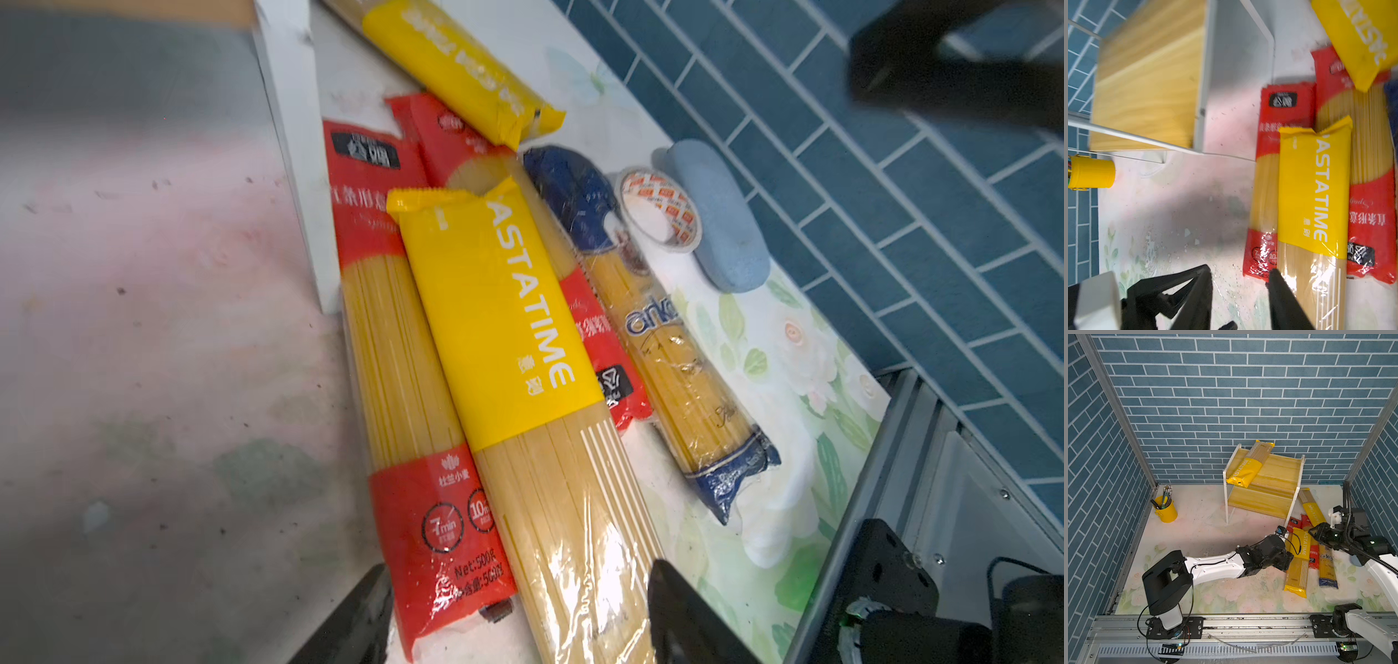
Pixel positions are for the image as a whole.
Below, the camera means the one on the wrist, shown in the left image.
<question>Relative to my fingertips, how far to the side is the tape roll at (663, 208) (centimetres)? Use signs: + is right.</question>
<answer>13.8</answer>
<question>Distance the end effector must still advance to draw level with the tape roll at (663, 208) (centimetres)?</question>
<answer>31.6</answer>
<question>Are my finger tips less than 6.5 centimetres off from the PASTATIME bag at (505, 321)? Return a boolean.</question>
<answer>False</answer>
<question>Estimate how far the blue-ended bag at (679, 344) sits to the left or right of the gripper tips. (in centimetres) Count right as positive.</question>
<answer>11.4</answer>
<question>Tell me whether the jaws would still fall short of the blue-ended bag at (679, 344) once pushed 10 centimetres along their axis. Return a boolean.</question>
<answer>True</answer>
